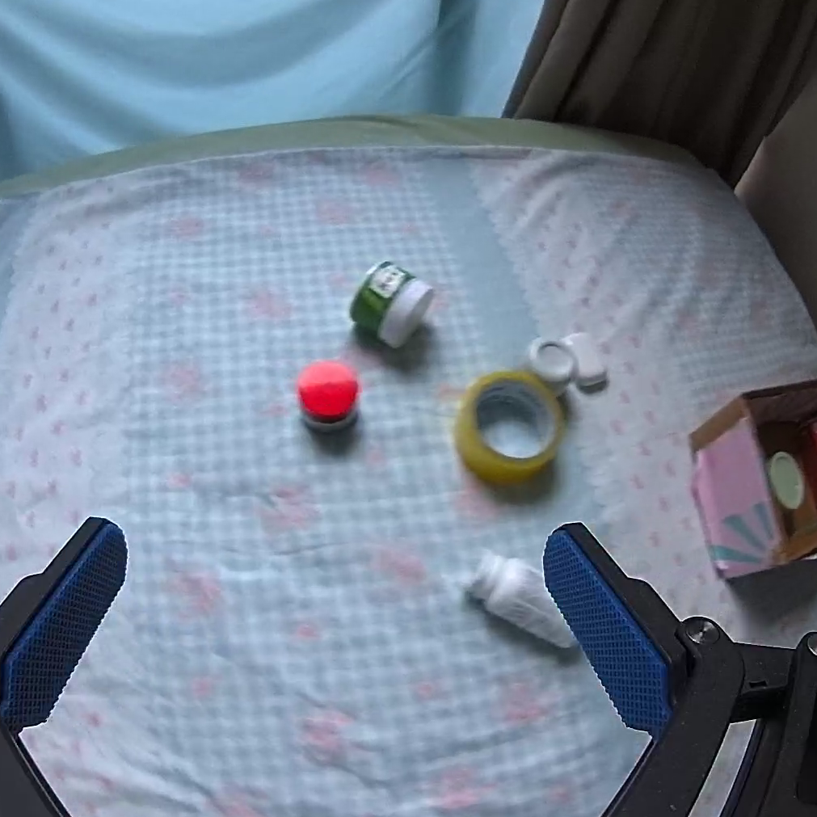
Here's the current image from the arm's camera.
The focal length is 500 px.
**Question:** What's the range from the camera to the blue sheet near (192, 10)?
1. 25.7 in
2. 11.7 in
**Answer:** 1

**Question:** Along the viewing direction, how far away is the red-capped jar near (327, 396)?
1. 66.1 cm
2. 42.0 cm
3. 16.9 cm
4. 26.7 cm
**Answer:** 2

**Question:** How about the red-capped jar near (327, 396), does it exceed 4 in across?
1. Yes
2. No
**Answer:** 2

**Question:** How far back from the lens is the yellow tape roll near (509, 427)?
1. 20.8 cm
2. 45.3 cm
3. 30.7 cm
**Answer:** 2

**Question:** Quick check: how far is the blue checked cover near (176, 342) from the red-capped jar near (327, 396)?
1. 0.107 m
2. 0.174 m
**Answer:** 2

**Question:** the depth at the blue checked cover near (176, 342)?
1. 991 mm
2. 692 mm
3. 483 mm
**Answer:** 3

